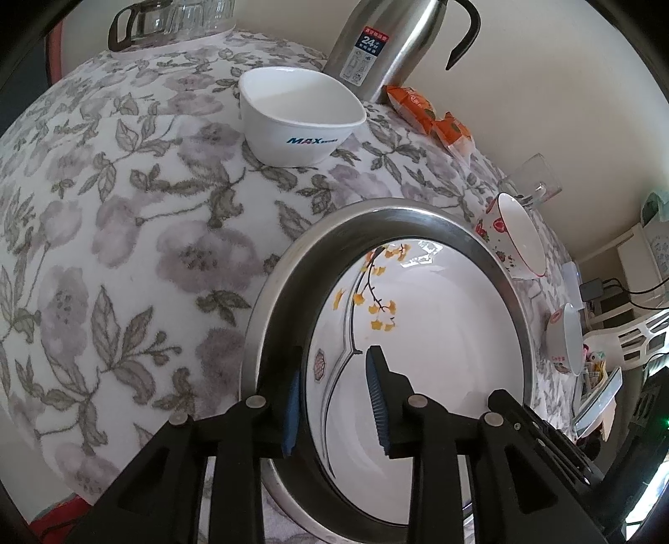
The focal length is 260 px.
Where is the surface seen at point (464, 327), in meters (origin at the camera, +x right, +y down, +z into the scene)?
(0.101, 0.030, 0.179)

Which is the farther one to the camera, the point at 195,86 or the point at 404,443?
the point at 195,86

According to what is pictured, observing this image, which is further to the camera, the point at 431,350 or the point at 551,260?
the point at 551,260

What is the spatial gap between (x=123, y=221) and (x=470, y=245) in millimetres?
273

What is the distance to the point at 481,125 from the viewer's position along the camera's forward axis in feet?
1.295

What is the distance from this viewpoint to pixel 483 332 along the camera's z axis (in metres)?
0.179

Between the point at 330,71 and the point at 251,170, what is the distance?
0.254m

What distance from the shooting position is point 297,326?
113mm

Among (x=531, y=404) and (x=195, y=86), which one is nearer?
(x=531, y=404)

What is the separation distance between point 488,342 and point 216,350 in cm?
20.2

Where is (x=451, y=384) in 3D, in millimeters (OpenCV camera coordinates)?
(87, 71, 167)

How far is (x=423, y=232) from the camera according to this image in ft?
0.537

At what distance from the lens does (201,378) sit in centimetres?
13.8

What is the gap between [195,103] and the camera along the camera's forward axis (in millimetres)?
200

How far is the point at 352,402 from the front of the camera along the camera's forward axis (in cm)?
13.5

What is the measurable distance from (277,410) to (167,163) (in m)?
0.217

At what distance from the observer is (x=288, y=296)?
114mm
